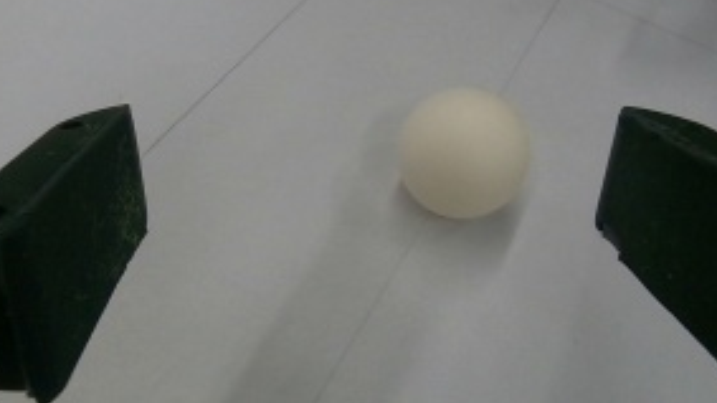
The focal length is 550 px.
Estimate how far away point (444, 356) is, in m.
0.155
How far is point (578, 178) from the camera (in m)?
0.194
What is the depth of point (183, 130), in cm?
19.2
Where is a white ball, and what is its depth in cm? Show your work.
Location: (464, 150)
Edge pixels: (401, 153), (528, 153)
Apparent span = 528 − 401 = 127 px
Physical span ≈ 3.7 cm
Distance = focal length × physical span ÷ apparent span = 550 × 3.7 ÷ 127 = 16.0 cm
